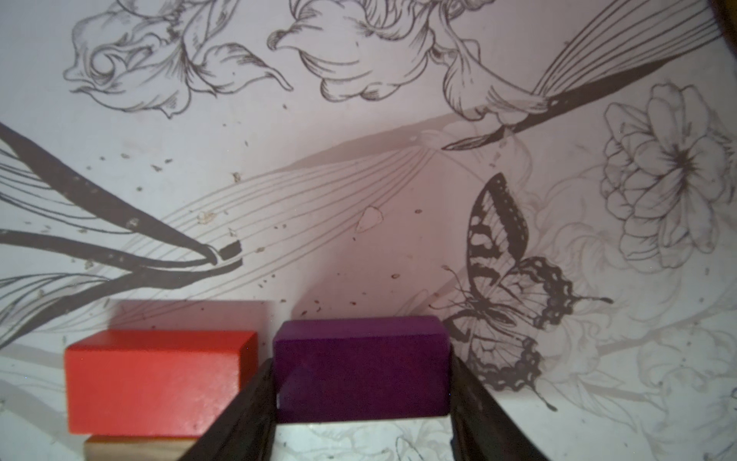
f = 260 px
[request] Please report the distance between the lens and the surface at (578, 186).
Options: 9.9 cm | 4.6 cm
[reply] 9.9 cm
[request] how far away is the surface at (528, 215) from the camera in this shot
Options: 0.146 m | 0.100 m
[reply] 0.100 m
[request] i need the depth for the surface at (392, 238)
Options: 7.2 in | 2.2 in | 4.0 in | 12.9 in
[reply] 4.0 in
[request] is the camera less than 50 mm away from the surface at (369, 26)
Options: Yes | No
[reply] No
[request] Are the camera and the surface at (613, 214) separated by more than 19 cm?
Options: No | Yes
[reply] No
